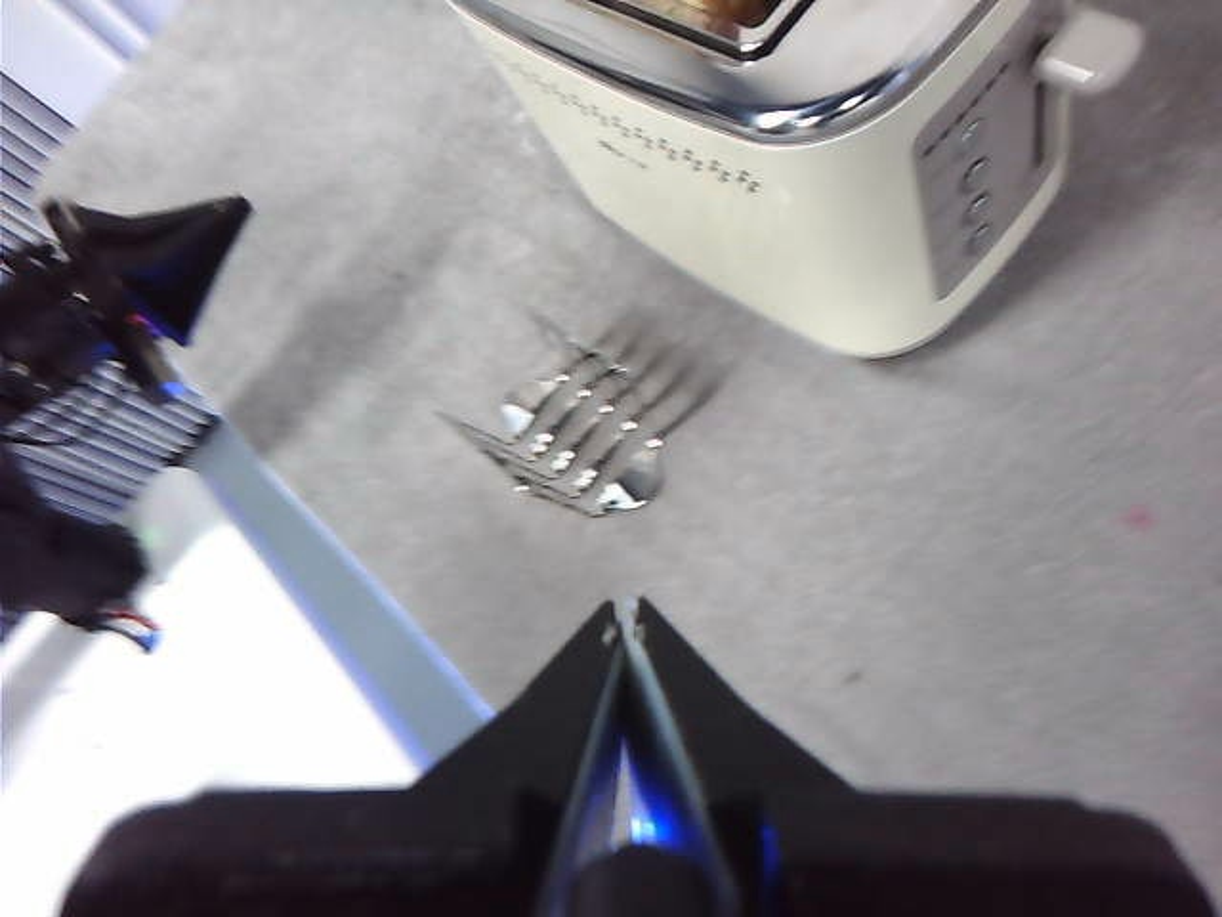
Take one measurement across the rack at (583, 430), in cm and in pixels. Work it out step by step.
True size ≈ 10.9 cm
Edge pixels: (528, 493), (621, 328)
Size in pixels = √((621 − 528)² + (493 − 328)²) = 189 px
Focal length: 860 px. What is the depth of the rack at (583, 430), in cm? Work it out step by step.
Depth = focal length × true size ÷ size in pixels = 860 × 10.9 ÷ 189 = 49.6 cm
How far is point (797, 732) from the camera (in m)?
0.381
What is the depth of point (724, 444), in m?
0.445
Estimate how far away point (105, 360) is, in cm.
48.2
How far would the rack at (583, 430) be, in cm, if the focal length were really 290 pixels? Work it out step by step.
Depth = focal length × true size ÷ size in pixels = 290 × 10.9 ÷ 189 = 16.7 cm
